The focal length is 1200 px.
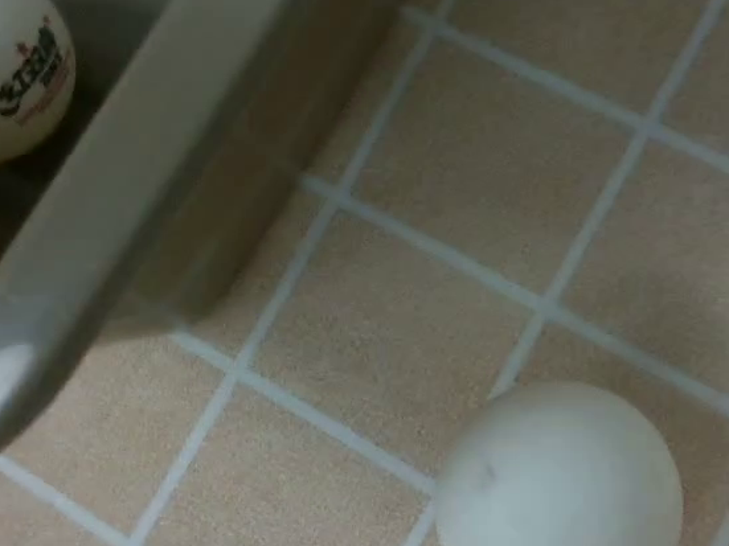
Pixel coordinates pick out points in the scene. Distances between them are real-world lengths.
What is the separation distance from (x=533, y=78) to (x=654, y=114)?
24mm

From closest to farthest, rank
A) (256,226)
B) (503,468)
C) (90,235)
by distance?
(90,235) < (503,468) < (256,226)

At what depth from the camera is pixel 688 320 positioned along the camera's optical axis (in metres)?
0.20

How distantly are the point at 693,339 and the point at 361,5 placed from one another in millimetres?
80

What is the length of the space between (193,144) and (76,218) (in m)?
0.02

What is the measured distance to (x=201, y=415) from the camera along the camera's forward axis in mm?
231

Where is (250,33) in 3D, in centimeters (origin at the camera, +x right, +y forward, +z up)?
(-1.3, 14.1, 2.7)

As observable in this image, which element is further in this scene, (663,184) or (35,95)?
(35,95)

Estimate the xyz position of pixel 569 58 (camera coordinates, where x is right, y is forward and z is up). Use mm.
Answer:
(38, 223, 40)

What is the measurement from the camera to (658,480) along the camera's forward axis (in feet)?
0.56

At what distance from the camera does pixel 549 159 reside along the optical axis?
0.721ft

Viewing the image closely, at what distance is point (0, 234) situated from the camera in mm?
247

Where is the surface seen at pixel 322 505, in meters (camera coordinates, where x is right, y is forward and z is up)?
(-0.008, 0.219, -0.043)

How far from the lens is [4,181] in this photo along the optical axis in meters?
0.25

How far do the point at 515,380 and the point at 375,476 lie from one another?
1.22 inches

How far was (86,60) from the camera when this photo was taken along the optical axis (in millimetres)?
253

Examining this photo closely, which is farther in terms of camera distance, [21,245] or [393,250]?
[393,250]

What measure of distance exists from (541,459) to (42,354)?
71 mm

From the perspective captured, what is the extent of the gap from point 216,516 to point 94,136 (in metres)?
0.10

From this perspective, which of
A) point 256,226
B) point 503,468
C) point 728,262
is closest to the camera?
point 503,468

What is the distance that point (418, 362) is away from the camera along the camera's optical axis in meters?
0.22

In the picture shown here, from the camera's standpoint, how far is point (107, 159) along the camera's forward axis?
5.63 inches

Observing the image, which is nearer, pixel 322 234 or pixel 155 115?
pixel 155 115
